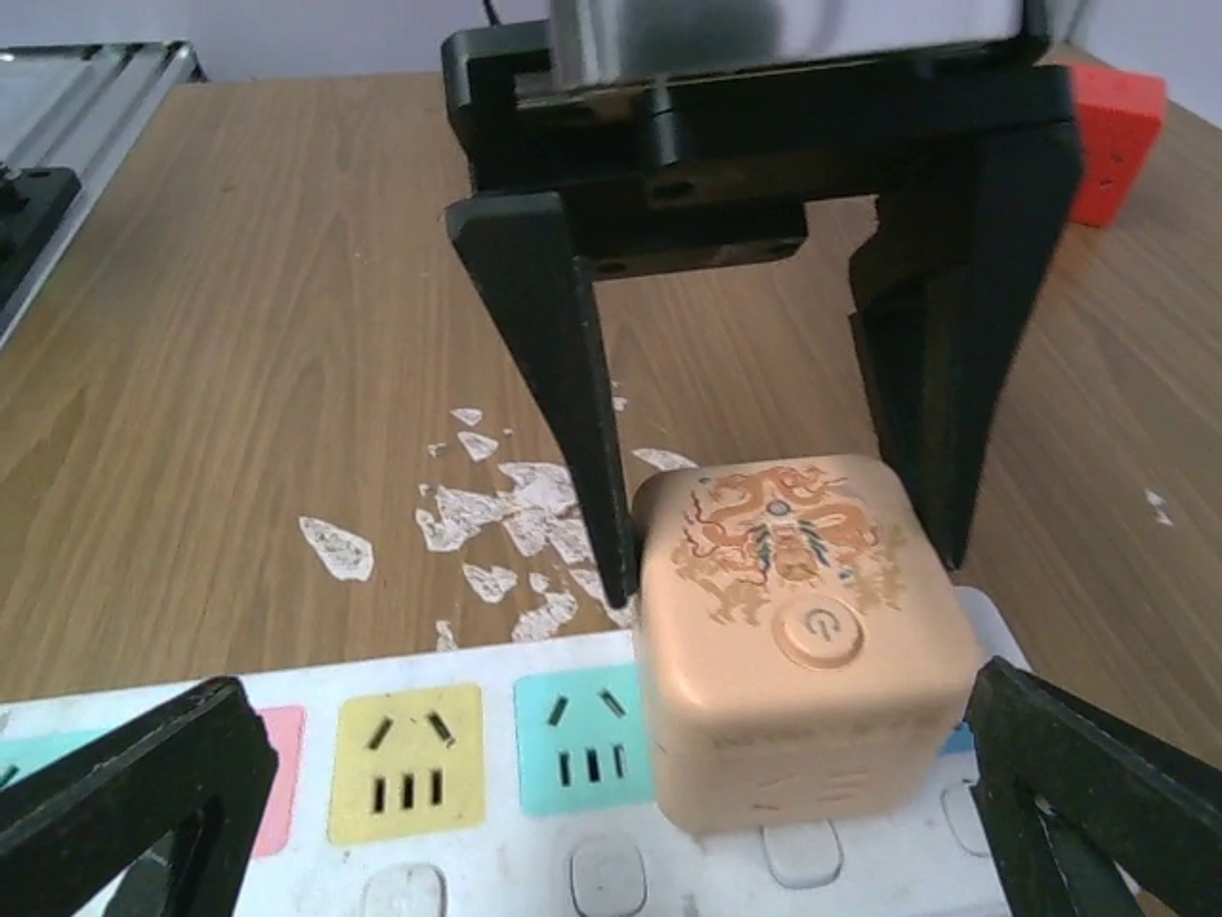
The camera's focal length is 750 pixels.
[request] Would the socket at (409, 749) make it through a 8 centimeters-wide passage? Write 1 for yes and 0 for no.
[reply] 1
